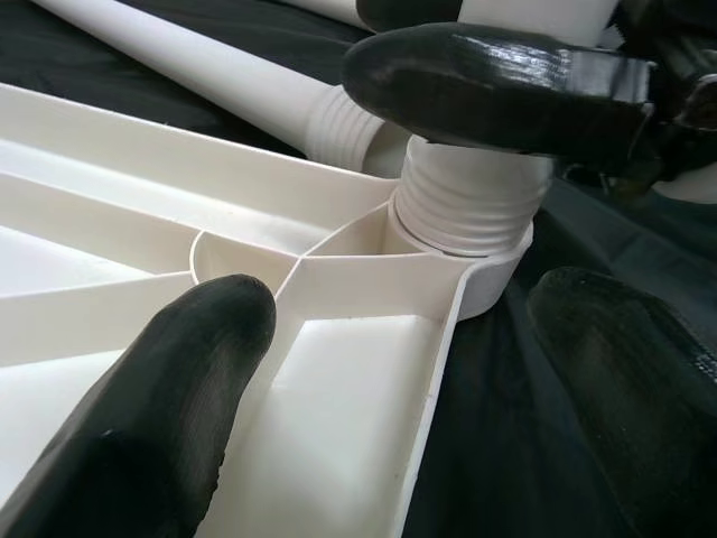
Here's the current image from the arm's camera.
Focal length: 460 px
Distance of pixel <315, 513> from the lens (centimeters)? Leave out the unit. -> 13
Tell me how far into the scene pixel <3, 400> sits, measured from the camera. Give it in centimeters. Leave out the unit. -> 14
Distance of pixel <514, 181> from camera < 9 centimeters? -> No.
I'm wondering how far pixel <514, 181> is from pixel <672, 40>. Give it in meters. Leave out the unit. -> 0.06
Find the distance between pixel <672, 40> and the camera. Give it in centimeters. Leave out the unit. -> 9
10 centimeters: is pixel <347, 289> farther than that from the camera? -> Yes.
